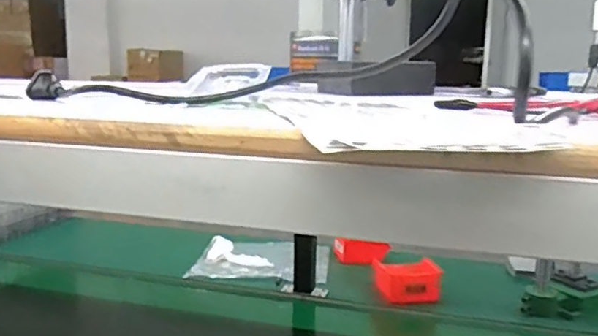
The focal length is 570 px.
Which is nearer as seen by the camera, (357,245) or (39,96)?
(39,96)

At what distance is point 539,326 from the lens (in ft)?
3.773

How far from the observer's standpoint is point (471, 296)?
148.1 cm

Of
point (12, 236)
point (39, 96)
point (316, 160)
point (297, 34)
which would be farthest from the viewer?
point (12, 236)

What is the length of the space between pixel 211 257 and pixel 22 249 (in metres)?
0.552

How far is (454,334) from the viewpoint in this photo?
47.87 inches

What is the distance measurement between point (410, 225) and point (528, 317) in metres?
0.995

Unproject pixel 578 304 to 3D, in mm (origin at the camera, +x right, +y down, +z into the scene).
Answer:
(559, 273, 1144)

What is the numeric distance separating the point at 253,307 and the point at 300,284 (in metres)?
0.124

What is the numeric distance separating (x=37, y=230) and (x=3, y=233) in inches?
3.49

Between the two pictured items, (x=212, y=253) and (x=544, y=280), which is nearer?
(x=544, y=280)

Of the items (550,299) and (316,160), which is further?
(550,299)

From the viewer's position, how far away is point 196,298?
1.312 metres

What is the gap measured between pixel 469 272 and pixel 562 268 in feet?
0.947

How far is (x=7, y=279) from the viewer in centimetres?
151.9

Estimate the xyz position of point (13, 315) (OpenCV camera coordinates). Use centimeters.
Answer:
(-74.0, 38.2, 147.9)

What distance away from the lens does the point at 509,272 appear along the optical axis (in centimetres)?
143.5

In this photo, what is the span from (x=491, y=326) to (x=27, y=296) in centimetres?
118.0

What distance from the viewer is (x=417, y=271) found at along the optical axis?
47.75 inches

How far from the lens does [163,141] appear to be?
32.0 centimetres

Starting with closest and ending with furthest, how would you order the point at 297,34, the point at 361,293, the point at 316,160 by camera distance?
the point at 316,160, the point at 297,34, the point at 361,293

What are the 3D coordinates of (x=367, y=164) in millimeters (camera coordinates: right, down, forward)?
(34, -2, 285)

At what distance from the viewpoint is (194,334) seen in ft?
4.233
